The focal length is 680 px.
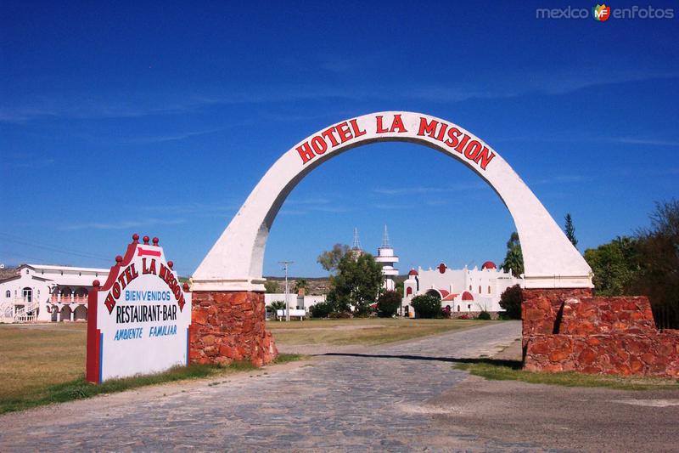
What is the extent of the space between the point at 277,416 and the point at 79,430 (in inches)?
101

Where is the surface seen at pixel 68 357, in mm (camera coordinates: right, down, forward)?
(-9030, 4352, 22766)

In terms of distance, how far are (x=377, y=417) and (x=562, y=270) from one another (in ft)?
23.6

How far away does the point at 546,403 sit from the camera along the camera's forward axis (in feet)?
34.4

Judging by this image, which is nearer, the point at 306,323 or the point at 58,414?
the point at 58,414

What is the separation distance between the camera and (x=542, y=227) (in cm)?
1501

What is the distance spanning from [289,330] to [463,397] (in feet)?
108

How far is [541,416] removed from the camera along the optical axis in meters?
9.26

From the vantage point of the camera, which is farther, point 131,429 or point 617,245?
point 617,245

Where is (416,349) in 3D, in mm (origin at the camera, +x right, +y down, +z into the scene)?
(2589, 4149, 23047)

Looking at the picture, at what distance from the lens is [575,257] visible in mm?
14805

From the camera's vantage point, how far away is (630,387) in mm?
12016

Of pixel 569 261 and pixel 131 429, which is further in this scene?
pixel 569 261

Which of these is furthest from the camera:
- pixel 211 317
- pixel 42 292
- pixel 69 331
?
pixel 42 292

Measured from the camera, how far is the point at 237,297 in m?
16.3

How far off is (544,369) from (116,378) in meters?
8.52

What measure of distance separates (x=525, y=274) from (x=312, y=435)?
8.25 meters

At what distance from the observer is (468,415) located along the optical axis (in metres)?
9.48

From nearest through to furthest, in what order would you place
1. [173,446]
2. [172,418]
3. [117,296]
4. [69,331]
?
[173,446] → [172,418] → [117,296] → [69,331]

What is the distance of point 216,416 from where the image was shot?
30.7 ft

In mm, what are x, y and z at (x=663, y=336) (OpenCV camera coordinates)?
(6397, 2163, 13508)

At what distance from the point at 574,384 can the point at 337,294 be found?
64960 mm

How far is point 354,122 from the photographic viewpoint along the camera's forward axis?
16.2 m
